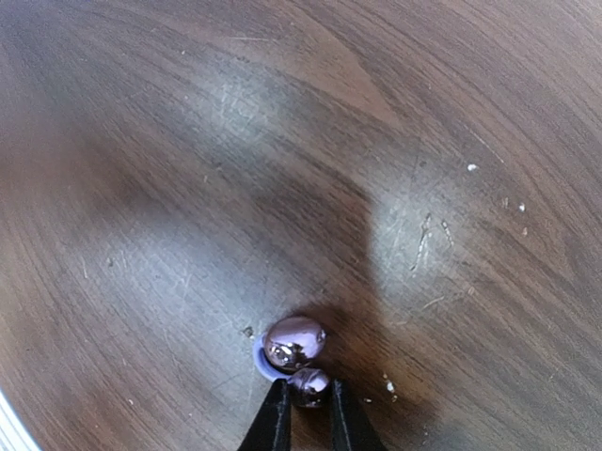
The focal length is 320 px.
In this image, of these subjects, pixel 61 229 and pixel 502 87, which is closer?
pixel 502 87

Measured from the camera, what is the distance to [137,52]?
116mm

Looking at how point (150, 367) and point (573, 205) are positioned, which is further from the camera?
point (150, 367)

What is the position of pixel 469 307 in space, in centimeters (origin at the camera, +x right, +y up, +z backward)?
(5.2, -2.6, -8.9)

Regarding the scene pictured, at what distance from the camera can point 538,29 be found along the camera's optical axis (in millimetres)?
87

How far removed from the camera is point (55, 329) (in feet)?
0.383

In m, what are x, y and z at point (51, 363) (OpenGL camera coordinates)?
(-0.132, -0.072, -0.117)

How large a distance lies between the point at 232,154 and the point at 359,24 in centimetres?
6.6

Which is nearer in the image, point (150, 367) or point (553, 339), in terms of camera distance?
point (553, 339)

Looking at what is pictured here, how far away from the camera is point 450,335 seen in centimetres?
9.0

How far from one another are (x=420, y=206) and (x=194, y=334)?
8.8 cm

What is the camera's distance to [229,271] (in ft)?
0.336

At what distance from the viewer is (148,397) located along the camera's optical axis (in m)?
0.106

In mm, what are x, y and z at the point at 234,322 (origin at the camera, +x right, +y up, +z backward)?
(-24, -33, -101)

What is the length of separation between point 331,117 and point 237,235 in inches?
1.93

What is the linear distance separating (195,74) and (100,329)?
11.2cm

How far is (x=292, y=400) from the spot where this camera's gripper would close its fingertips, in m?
0.007

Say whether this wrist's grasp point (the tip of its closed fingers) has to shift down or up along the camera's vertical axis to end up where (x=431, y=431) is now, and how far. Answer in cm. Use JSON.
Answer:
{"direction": "down", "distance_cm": 1.7}

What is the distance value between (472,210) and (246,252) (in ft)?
0.240

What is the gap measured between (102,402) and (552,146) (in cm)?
21.3

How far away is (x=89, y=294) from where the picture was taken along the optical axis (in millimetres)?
113

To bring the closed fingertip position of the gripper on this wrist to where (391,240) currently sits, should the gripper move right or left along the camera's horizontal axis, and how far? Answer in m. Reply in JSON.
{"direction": "right", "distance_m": 0.024}

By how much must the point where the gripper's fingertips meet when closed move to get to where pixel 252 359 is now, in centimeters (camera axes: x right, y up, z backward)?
(-1.9, 0.9, -0.8)

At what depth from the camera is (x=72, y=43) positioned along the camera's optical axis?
0.414ft

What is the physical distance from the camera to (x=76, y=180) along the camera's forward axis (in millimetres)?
117
